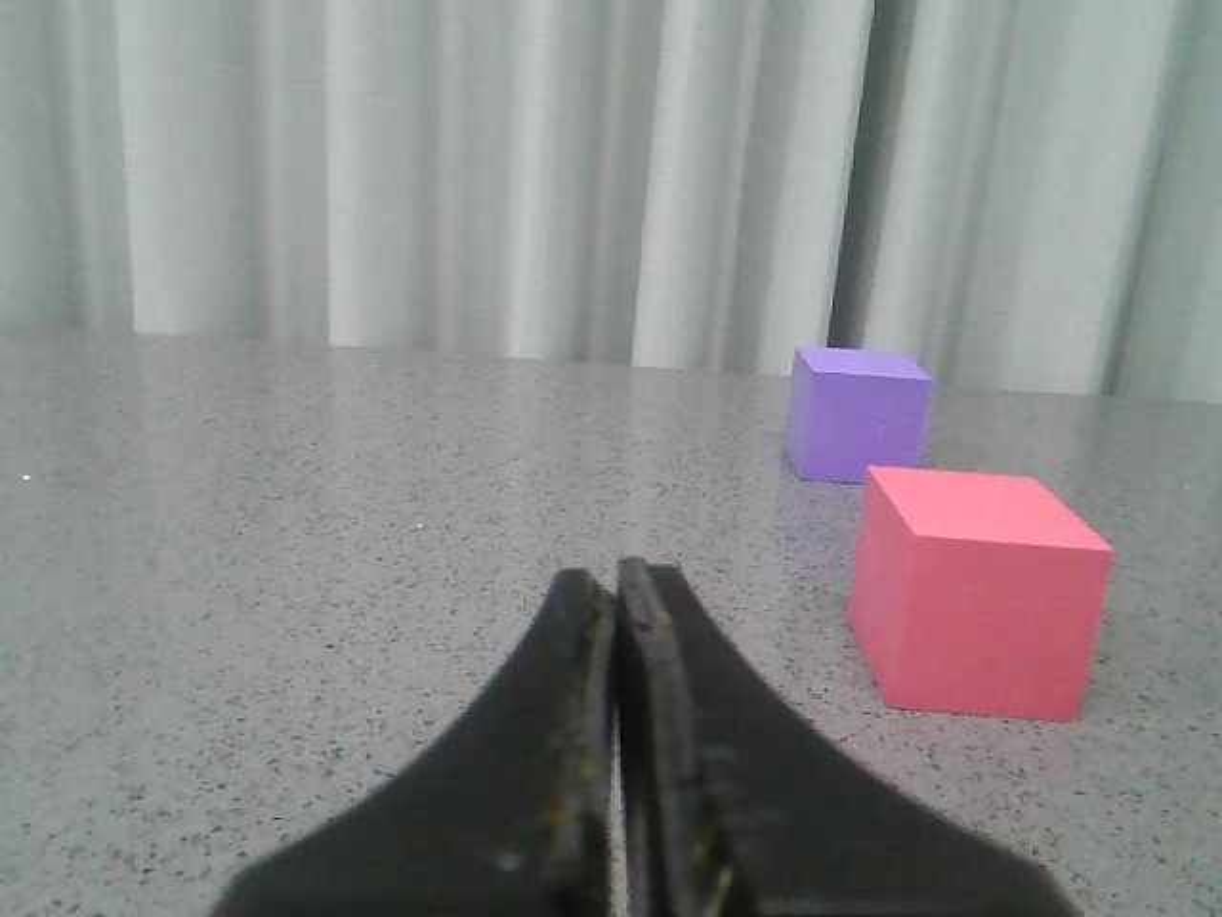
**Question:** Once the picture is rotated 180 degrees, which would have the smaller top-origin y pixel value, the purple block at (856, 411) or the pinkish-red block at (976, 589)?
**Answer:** the pinkish-red block

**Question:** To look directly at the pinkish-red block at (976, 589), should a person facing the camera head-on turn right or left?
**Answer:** left

